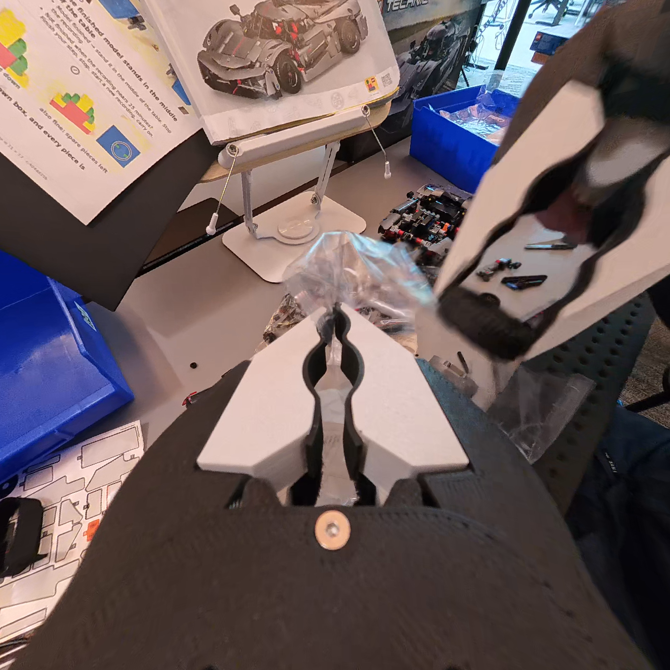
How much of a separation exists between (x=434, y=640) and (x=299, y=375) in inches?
2.49

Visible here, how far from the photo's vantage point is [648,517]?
297mm

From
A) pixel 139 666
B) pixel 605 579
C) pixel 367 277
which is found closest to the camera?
pixel 139 666

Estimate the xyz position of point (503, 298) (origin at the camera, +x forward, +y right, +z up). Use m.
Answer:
(0.425, 0.255, 0.056)

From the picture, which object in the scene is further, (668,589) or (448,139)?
(448,139)

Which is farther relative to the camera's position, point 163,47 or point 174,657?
point 163,47

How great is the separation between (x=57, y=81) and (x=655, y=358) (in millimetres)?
1889

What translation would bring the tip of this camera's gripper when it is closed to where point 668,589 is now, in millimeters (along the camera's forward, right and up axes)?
(113, 314, -255)

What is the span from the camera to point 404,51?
0.557 metres

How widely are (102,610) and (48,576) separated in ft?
1.130

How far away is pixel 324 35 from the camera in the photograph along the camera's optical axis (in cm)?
34.1

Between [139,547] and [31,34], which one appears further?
[31,34]

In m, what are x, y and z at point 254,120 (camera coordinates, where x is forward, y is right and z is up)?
(0.310, -0.088, 0.237)

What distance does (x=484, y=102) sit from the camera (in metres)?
0.641

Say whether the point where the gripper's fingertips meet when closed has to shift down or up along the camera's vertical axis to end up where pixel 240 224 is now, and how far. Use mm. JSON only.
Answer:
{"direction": "up", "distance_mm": 187}

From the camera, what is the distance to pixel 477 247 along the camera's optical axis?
0.132 m

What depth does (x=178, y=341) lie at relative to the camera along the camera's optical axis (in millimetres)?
381

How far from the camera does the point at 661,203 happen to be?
10.7cm

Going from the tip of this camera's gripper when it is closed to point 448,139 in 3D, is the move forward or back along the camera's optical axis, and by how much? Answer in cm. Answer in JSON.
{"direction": "forward", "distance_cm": 40.3}

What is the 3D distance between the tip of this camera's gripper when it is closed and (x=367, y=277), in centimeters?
2.3

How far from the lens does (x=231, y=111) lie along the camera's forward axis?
11.76 inches

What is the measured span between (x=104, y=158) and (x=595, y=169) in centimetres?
39.9

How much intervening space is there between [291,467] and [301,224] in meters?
0.497

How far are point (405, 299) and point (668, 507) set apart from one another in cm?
37.7

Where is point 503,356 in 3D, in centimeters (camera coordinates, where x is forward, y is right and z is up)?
(12.3, 7.4, -0.9)

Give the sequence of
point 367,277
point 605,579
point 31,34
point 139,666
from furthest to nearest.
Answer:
point 605,579
point 31,34
point 367,277
point 139,666

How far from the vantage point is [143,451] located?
1.000 feet
